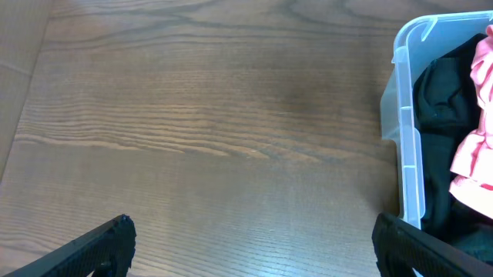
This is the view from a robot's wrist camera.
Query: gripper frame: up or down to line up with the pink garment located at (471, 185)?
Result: down
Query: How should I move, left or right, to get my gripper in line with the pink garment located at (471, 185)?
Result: right
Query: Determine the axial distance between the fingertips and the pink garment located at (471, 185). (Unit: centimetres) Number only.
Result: 11.5
